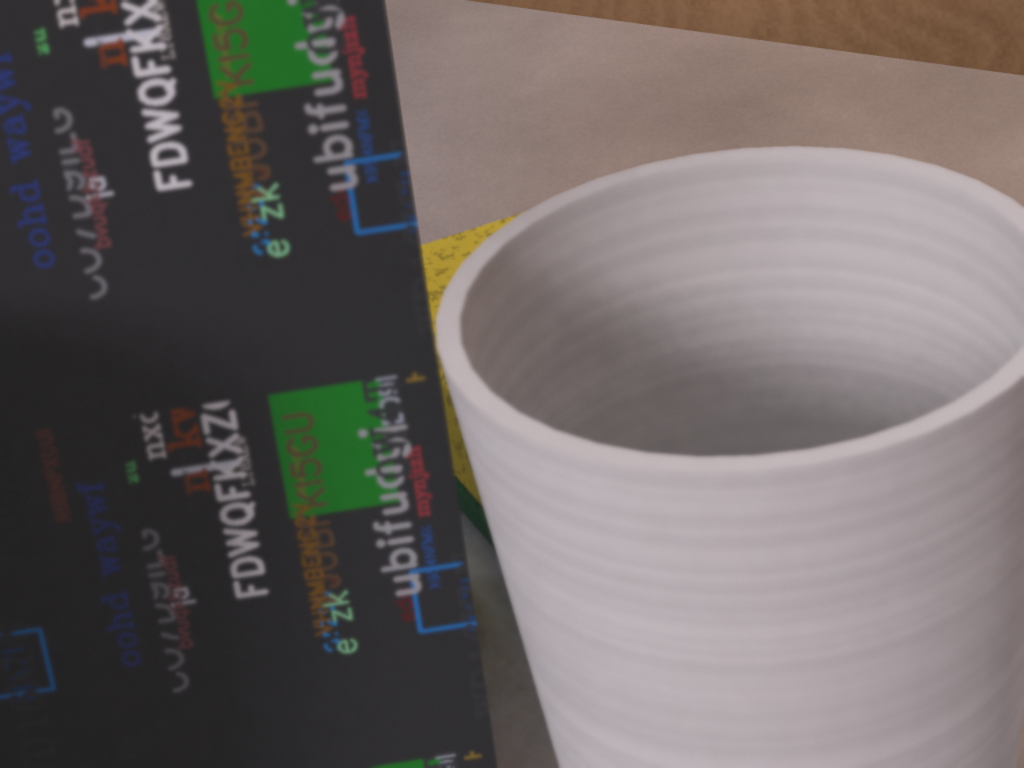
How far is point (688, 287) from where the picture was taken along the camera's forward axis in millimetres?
435

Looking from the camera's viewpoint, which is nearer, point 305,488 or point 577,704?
point 577,704

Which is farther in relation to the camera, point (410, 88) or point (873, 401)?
point (410, 88)

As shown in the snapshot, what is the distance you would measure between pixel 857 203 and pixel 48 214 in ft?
0.35

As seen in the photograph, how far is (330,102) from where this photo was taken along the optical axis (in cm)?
40.1

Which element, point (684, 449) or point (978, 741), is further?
point (684, 449)

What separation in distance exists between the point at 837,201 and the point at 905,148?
0.21 m

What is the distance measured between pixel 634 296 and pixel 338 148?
2.01 inches

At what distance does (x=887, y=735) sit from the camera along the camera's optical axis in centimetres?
39.3

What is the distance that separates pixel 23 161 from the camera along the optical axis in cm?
40.1

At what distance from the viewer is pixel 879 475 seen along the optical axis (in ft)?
1.21

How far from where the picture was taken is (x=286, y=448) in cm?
42.7

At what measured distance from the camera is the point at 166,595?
43.7 centimetres

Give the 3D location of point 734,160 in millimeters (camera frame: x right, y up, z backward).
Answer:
(30, 30, -428)

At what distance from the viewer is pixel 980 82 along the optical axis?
65.5cm

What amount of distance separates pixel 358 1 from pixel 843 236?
0.254 feet

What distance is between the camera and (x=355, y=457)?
42.9 cm

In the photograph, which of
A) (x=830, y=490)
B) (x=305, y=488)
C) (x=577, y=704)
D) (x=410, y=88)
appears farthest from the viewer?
(x=410, y=88)

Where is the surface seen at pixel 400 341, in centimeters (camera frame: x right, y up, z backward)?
(-1.5, 0.6, -42.0)

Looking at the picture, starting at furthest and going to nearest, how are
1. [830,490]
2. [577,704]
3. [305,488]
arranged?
1. [305,488]
2. [577,704]
3. [830,490]

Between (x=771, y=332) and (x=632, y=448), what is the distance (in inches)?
0.98

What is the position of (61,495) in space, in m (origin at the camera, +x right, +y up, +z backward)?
(-0.060, -0.015, -0.427)
